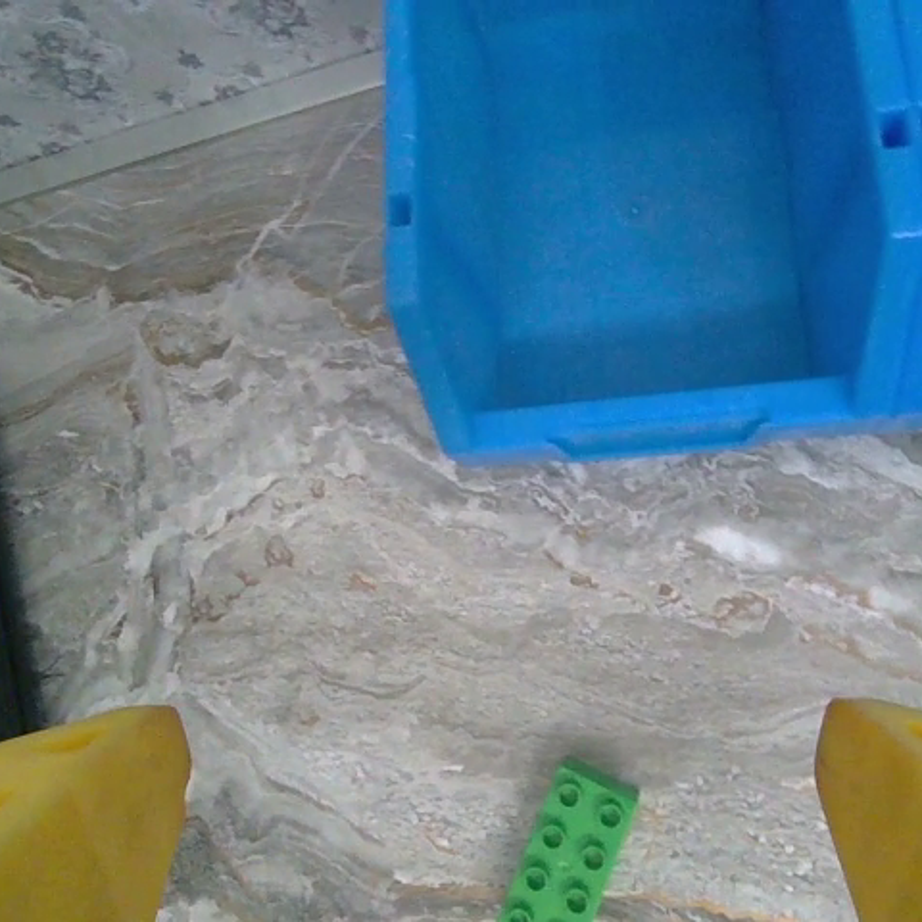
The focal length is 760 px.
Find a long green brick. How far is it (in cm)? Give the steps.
Position in the image: (571, 851)
Opposite edges: (529, 837), (611, 870)
Apparent span = sqrt((611 - 529)**2 + (870 - 837)**2) = 88 px
True span ~ 3.2 cm
Distance = focal length * true span / apparent span = 760 * 3.2 / 88 = 27.6 cm
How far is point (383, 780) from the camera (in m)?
0.32
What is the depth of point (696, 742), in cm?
28.9
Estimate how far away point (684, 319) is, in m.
0.32
